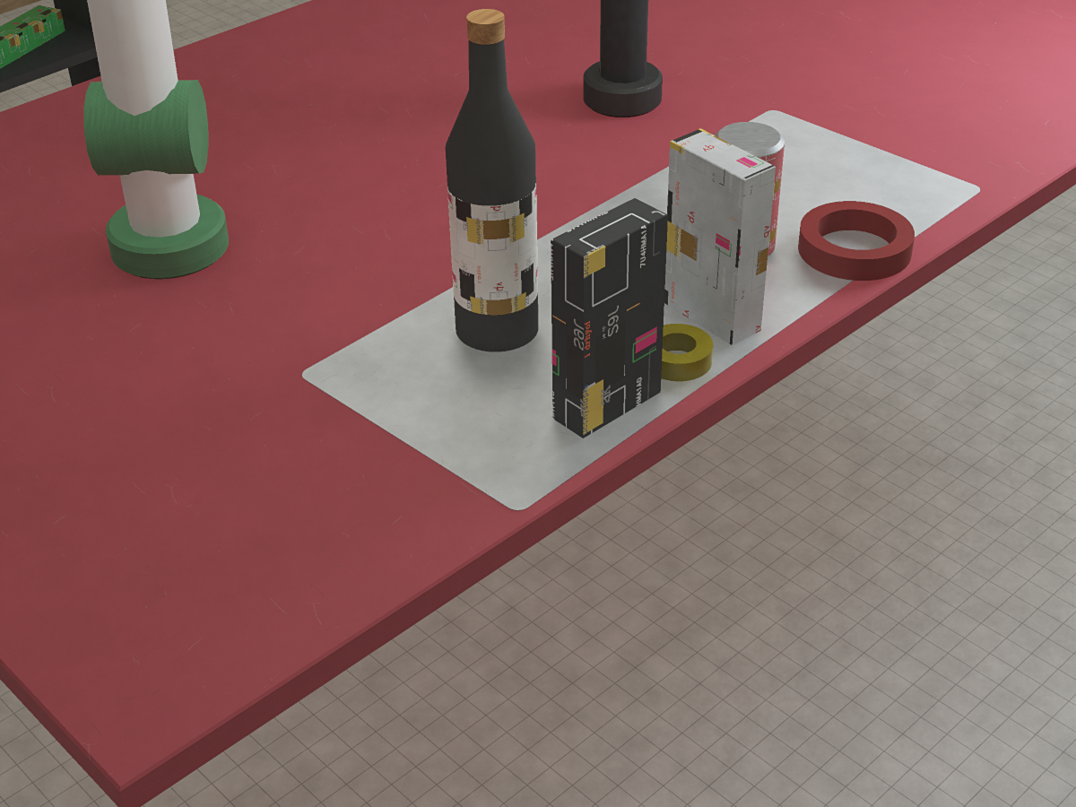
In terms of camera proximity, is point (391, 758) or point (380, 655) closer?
point (391, 758)

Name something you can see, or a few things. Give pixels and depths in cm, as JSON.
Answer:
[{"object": "box", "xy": [607, 316], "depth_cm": 122.6}]

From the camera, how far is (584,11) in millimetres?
1978

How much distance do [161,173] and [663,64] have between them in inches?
26.61

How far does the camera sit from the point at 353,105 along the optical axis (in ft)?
5.824

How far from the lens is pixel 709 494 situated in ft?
8.517

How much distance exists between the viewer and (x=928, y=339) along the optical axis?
294.6 centimetres

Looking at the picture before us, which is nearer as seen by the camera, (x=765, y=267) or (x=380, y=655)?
(x=765, y=267)

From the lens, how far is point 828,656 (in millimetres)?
2299

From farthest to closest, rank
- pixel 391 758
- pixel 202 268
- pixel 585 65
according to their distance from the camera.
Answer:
pixel 391 758 → pixel 585 65 → pixel 202 268

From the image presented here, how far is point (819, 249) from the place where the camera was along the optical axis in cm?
146.6

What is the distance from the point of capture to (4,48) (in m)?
2.446

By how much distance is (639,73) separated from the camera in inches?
68.20

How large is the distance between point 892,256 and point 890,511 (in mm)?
1172

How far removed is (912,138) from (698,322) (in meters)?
0.445

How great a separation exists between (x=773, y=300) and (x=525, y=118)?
44.4 centimetres

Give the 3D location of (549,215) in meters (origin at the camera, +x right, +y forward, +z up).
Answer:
(0.011, 1.571, 0.192)

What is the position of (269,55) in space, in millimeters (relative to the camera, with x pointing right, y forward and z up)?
(-329, 1887, 427)
